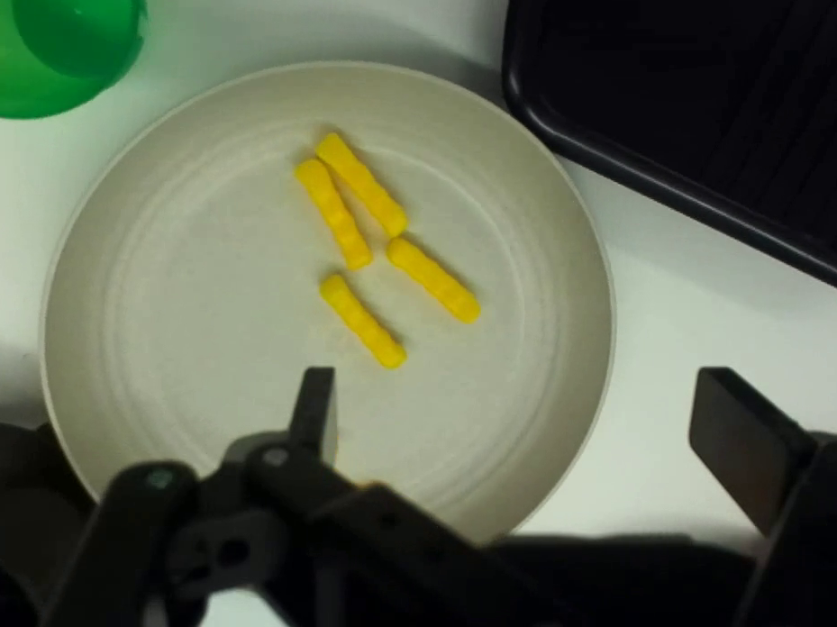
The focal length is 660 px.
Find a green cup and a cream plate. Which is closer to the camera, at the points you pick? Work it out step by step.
Green cup: pixel (17, 44), depth ≈ 24.9 cm
Cream plate: pixel (189, 322), depth ≈ 30.0 cm
Comparison: 24.9 < 30.0
Answer: green cup
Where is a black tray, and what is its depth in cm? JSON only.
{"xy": [750, 94], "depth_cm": 30.6}
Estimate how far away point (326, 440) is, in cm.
13.2
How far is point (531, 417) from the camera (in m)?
0.327
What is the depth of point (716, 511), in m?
0.373
